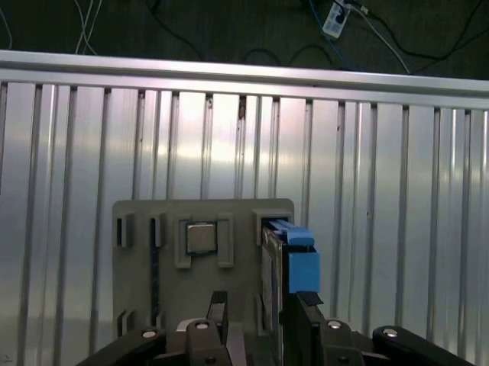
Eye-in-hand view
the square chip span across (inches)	1.3
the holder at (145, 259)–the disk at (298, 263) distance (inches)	8.2
